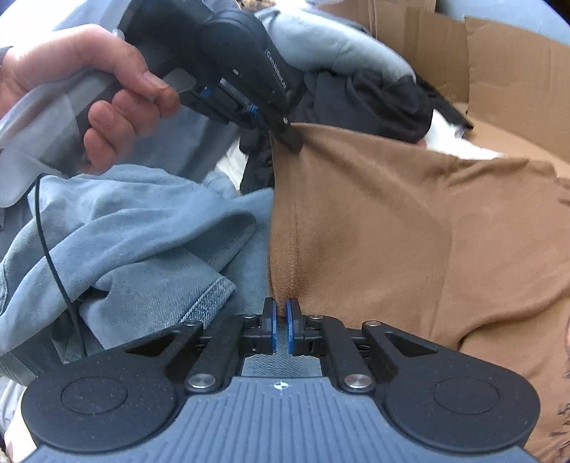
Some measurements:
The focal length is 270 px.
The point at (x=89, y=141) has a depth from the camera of 0.104 m.
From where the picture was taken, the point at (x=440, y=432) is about 0.039 m away.
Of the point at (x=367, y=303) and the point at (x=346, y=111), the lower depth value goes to the point at (x=367, y=303).
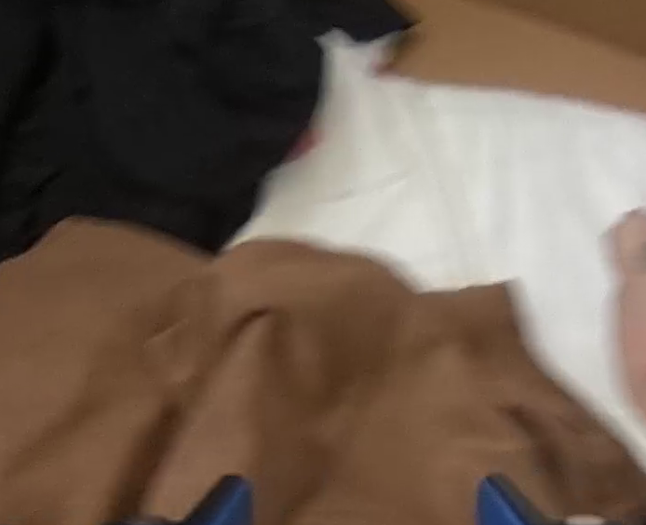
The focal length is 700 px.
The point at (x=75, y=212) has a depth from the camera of 0.388 m.
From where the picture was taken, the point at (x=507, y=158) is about 0.460 m away.
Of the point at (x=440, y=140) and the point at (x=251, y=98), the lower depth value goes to the point at (x=251, y=98).
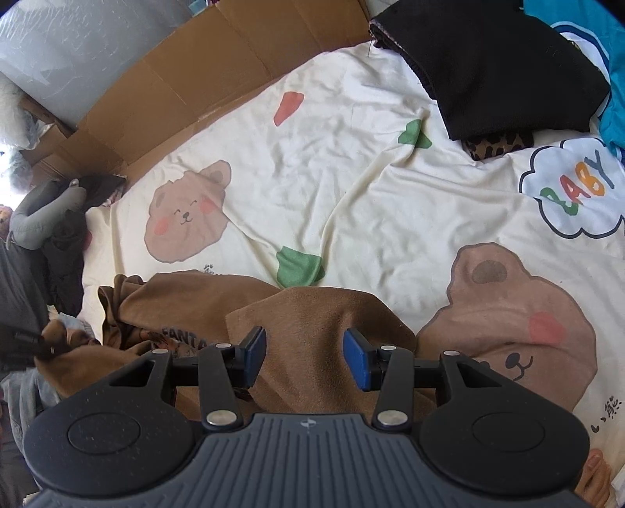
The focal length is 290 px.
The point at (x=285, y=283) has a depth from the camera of 0.310 m.
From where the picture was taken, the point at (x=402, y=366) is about 0.081 m away.
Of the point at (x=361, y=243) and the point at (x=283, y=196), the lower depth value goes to the point at (x=361, y=243).
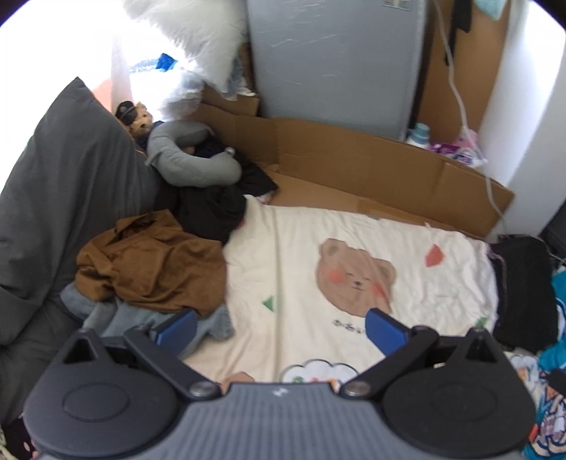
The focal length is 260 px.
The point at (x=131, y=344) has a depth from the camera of 0.076 m.
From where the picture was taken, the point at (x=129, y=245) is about 0.518 m away.
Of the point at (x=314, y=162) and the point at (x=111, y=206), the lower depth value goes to the point at (x=111, y=206).
